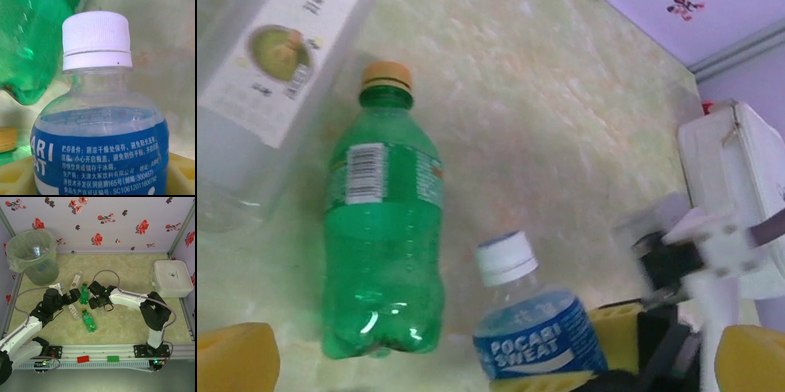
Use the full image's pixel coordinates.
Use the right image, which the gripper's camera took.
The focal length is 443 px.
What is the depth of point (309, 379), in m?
0.213
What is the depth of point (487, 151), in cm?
35.3
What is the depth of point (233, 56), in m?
0.179
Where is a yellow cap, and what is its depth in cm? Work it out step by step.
Pixel: (387, 75)
Endpoints: (363, 74), (411, 77)
Size in pixels = sqrt((411 - 363)^2 + (77 - 74)^2) = 48 px
Physical size ≈ 2.8 cm
Depth = focal length * physical size / size in pixels = 443 * 2.8 / 48 = 25.8 cm
